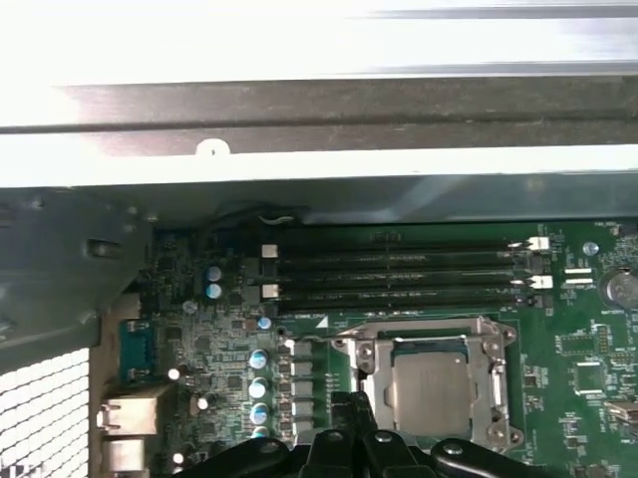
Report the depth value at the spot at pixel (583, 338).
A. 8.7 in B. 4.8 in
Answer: A
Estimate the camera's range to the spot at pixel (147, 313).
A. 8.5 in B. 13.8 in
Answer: A
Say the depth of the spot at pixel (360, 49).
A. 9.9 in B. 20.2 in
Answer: A
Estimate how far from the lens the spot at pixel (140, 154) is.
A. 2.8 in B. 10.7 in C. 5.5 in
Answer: A
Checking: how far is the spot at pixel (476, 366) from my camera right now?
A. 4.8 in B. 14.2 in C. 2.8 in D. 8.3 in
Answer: D
